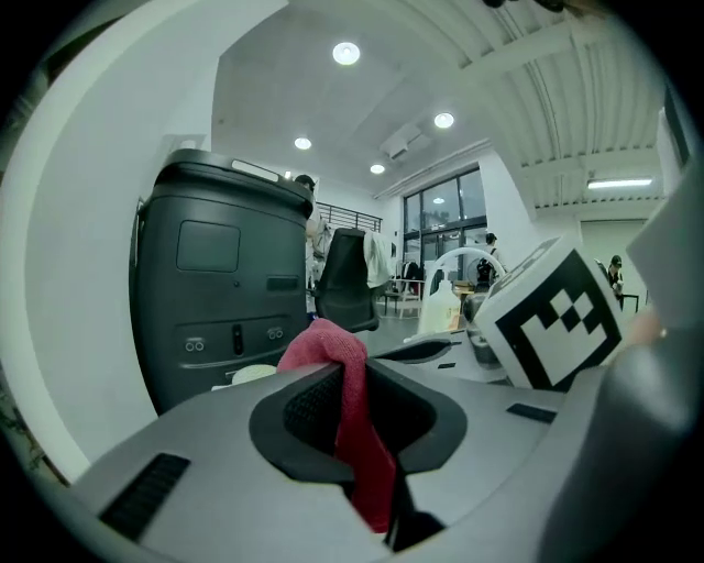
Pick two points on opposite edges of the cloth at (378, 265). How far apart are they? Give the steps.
Real size ~ 29.2 cm
Opposite edges: (375, 232), (381, 285)
Size in the image = sqrt((381 - 375)**2 + (285 - 232)**2) = 53 px
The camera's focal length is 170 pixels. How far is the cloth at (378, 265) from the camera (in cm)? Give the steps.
Depth = focal length * real size / size in the image = 170 * 29.2 / 53 = 93.7 cm
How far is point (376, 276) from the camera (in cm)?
90.7
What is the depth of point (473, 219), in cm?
415.3
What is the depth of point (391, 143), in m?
4.435
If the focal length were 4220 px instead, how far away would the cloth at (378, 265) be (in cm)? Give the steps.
Depth = focal length * real size / size in the image = 4220 * 29.2 / 53 = 2325.0 cm
